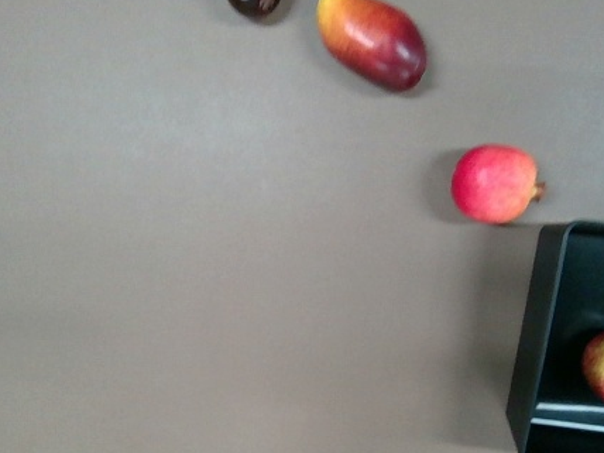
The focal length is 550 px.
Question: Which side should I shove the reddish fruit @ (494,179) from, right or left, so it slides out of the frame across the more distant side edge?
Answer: right

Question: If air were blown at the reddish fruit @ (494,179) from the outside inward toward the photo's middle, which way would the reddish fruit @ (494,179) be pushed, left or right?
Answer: left

